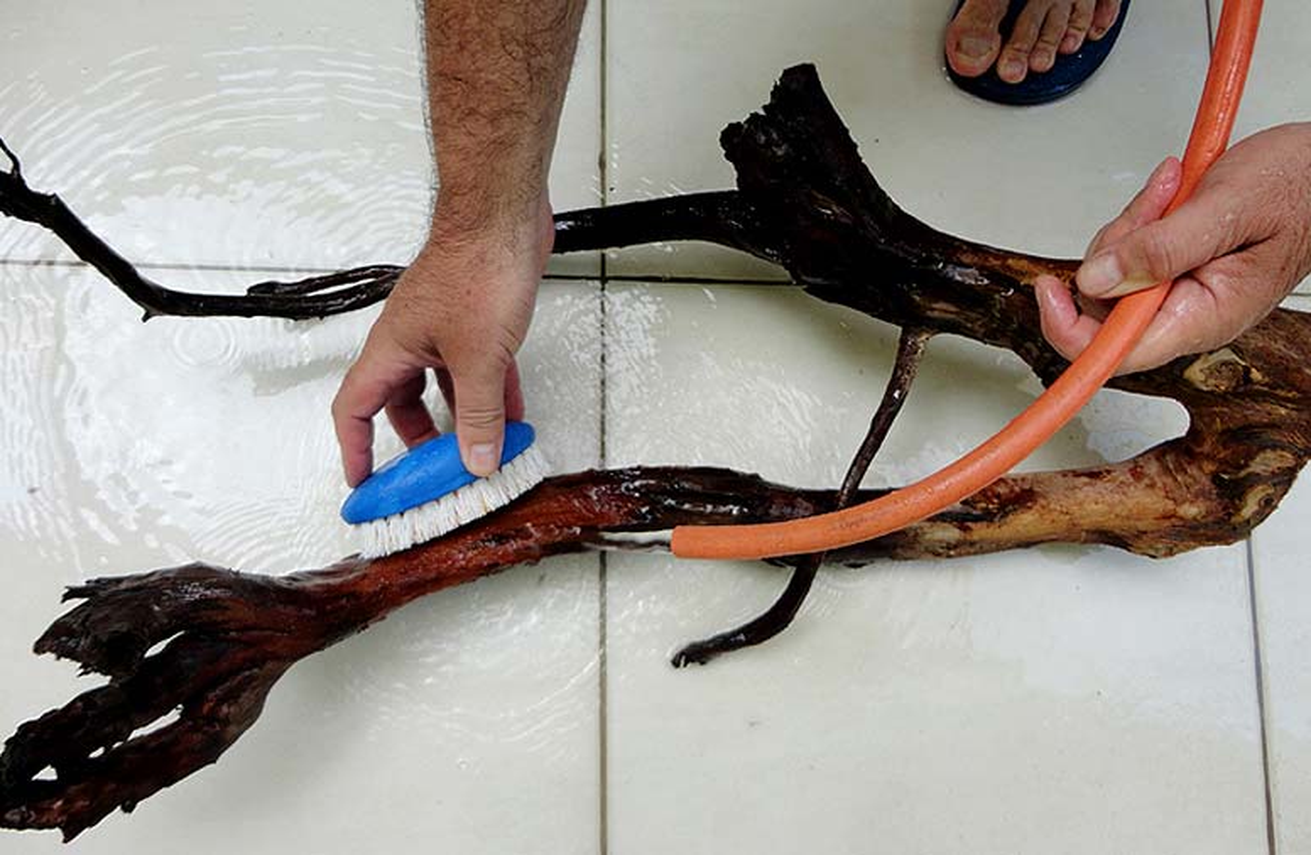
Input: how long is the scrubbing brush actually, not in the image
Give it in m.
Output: I'd say 0.113 m.
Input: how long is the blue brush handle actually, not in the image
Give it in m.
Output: I'd say 0.113 m.
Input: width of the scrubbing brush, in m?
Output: It measures about 0.051 m.
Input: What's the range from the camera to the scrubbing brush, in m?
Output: The camera is 0.962 m from the scrubbing brush.
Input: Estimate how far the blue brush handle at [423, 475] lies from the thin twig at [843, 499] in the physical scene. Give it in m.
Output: Close to 0.242 m.
